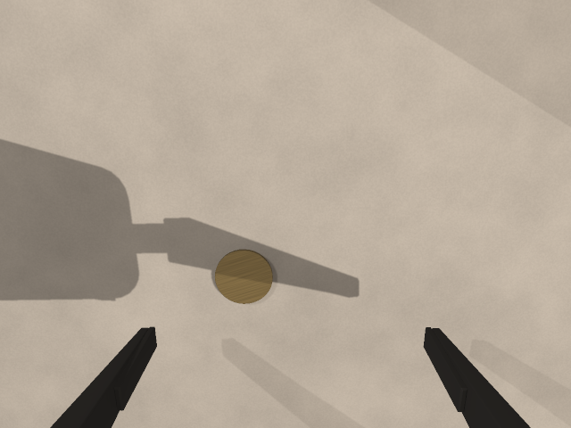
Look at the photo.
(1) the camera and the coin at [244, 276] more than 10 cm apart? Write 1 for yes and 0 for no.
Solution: 1
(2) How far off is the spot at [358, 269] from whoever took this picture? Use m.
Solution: 0.173
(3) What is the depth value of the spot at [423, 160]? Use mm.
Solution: 161
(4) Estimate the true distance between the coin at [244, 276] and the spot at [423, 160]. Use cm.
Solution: 8.9
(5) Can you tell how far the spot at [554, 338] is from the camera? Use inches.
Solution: 7.2
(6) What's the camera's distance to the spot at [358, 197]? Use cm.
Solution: 16.5
